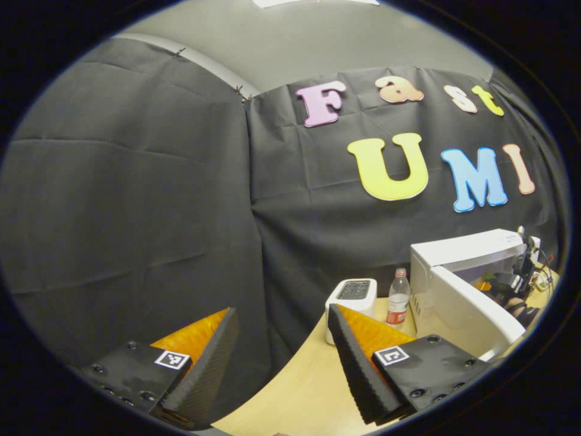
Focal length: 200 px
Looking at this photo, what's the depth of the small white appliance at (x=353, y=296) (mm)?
Around 486 millimetres.
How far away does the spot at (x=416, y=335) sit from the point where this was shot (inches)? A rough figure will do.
Roughly 15 inches.
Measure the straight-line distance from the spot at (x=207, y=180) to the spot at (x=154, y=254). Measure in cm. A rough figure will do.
Somewhere around 39 centimetres.
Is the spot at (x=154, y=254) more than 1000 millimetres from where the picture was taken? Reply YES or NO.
NO
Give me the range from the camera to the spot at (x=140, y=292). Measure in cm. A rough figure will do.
The depth is 39 centimetres.
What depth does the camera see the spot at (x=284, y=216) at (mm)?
Around 883 millimetres.
